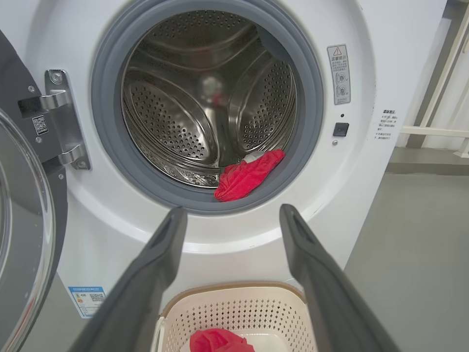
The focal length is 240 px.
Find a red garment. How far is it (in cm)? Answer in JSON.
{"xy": [213, 340], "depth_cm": 49.4}
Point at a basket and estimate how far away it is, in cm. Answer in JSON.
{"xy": [259, 309], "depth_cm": 54.1}
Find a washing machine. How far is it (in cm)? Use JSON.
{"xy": [102, 98], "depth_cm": 32.5}
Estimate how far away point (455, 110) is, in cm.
143.6
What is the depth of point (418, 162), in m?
1.394
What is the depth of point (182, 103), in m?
0.685
